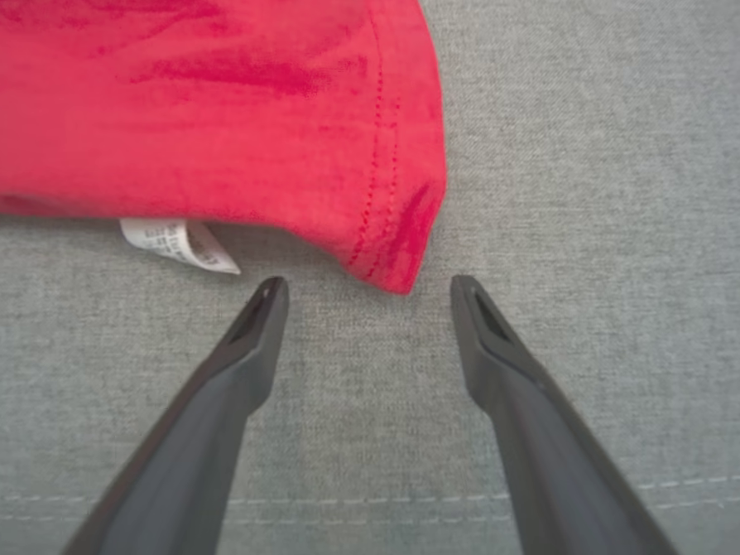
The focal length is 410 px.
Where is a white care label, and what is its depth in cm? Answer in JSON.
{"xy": [178, 238], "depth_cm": 10.2}
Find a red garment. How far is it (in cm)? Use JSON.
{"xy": [90, 88], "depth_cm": 12.3}
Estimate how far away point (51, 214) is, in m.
0.115
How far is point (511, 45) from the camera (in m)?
0.132
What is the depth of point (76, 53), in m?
0.129
